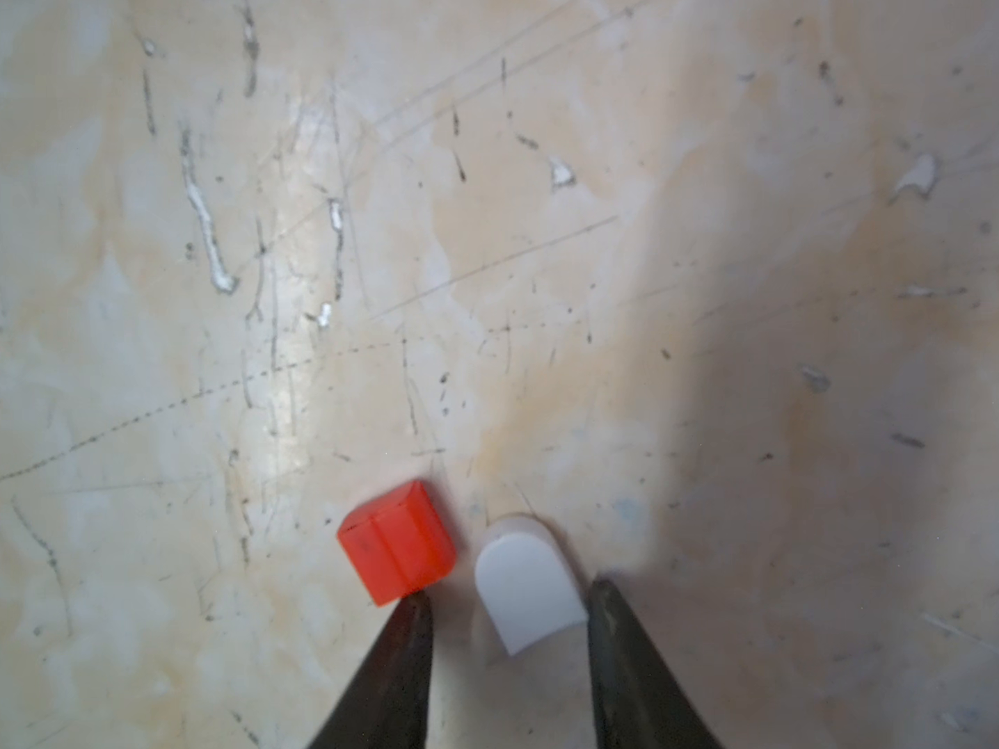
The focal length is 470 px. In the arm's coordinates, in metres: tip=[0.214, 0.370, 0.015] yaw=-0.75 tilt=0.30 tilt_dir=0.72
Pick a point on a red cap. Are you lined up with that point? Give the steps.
Red cap: pixel (396, 545)
Where the gripper would land: (512, 611)
Error right in the picture: about -0.022 m
Error up in the picture: about 0.016 m
Picture right, in the arm's axes = (cos(yaw), sin(yaw)) = (cos(-0.75), sin(-0.75)) = (0.732, -0.682)
Picture up, in the arm's axes = (-sin(yaw), cos(yaw)) = (0.682, 0.732)
Move = error right * picture right + error up * picture up = -0.022 * (0.732, -0.682) + 0.016 * (0.682, 0.732) = (-0.005, 0.027) m
Target = tip + move = (0.214, 0.370) + (-0.005, 0.027) = (0.209, 0.397) m
Length of the move = sqrt((-0.005)^2 + 0.027^2) = 0.027 m
Lined up (within 0.02 m)? 0.027 >= 0.02, so no
